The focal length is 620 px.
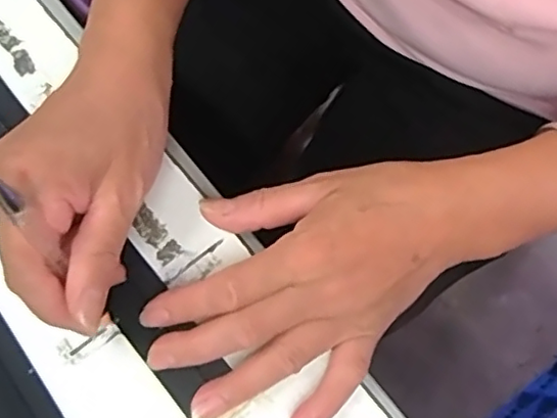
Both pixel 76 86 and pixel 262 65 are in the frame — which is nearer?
pixel 76 86

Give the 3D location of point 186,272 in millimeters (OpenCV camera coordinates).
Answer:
(-47, 33, 319)

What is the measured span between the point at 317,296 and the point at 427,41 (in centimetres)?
19.3

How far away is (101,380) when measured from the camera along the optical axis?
1.008 ft

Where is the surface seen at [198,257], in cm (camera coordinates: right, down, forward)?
(-4.1, 2.5, 32.1)

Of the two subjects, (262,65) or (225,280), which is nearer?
(225,280)

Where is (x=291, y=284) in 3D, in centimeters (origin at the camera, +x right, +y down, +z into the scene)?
(0.6, 3.6, 29.0)

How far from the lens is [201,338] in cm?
29.1

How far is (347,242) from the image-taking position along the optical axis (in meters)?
0.29

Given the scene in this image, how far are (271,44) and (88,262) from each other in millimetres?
313

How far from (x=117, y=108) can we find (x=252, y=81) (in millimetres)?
268

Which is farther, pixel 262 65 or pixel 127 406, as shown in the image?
pixel 262 65

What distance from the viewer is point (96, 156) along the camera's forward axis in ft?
0.88

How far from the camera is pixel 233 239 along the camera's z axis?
0.32 metres

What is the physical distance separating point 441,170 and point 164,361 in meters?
0.17

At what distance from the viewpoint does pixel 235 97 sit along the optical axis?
53.6 cm

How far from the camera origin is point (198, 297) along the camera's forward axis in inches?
11.67

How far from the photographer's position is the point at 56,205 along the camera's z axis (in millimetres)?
261

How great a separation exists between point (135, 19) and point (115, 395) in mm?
183

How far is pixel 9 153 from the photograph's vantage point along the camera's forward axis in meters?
0.26

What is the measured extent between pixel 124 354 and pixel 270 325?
0.253 feet
